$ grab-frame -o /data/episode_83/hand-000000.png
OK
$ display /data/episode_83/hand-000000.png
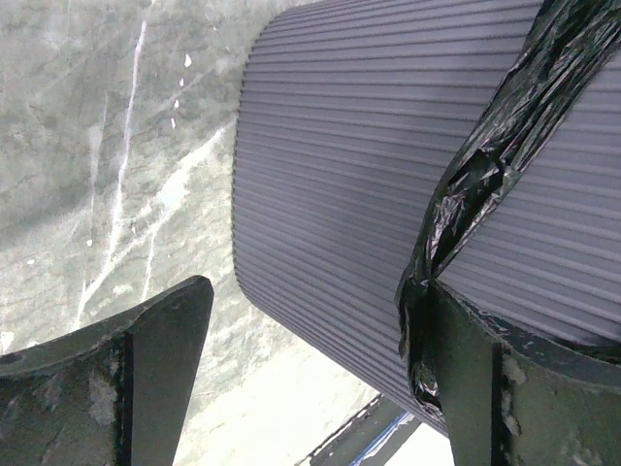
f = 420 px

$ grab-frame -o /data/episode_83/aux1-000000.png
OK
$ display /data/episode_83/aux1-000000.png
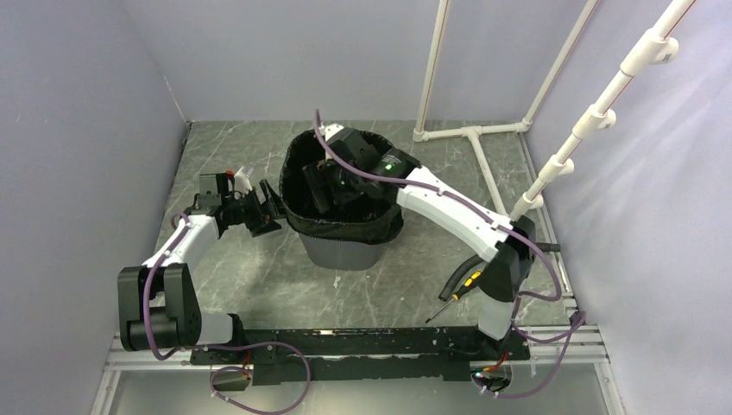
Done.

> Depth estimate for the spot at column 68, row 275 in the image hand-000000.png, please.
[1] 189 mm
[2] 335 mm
[1] 189 mm
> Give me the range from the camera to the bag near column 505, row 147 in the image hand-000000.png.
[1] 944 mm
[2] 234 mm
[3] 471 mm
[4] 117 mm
[4] 117 mm
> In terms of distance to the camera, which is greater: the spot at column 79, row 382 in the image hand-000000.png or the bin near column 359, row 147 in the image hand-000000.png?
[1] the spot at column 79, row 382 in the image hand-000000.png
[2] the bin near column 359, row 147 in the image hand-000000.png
[2] the bin near column 359, row 147 in the image hand-000000.png
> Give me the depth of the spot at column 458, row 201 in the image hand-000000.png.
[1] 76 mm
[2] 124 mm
[2] 124 mm
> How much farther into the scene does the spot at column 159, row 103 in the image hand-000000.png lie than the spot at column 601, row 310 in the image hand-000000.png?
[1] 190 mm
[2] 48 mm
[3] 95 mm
[3] 95 mm
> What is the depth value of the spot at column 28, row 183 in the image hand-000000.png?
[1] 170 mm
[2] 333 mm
[1] 170 mm
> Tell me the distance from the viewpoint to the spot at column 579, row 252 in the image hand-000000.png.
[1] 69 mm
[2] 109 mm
[2] 109 mm
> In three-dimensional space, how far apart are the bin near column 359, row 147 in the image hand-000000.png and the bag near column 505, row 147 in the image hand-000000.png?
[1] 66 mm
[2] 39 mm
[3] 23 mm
[1] 66 mm
